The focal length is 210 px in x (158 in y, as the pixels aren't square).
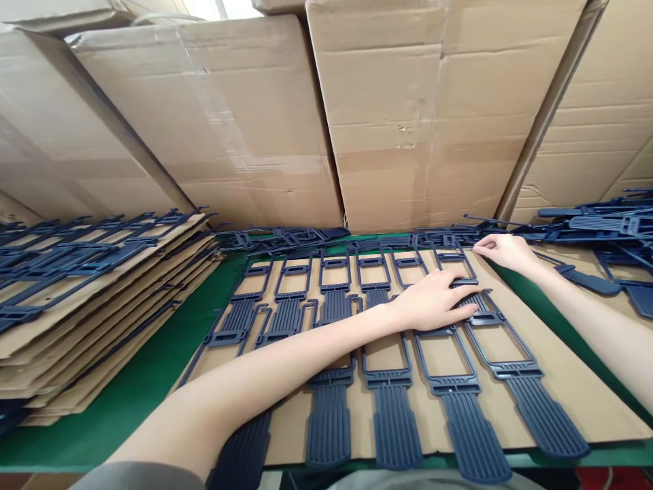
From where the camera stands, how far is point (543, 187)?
1.190ft

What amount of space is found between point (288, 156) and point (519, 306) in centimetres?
53.1

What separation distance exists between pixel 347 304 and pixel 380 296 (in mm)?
54

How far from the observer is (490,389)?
19.1 centimetres

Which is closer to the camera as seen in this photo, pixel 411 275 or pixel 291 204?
pixel 411 275

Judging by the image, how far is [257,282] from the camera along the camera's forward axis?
421mm

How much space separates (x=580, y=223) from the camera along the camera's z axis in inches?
12.25

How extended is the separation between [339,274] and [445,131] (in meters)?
0.386

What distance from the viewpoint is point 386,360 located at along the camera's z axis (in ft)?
0.804

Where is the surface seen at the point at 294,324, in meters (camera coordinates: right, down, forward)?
(-0.042, 0.149, 0.318)

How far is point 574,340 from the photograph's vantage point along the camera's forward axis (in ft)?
0.673

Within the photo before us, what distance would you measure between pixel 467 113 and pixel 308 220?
429 mm

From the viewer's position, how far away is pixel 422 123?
341mm

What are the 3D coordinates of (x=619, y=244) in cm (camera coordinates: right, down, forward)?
(51.3, -0.1, 28.0)

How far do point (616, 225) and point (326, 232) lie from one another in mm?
564

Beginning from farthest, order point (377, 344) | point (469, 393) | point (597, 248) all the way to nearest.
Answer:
point (597, 248) > point (377, 344) > point (469, 393)

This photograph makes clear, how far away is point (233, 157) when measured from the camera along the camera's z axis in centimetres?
47.3

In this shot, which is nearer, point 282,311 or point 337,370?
point 337,370

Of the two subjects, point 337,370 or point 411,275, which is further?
point 411,275

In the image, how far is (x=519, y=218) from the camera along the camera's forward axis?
0.406m

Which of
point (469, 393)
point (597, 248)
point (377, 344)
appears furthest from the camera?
point (597, 248)

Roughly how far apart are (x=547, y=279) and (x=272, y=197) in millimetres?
555

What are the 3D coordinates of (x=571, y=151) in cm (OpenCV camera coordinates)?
(44.2, -22.6, 30.8)
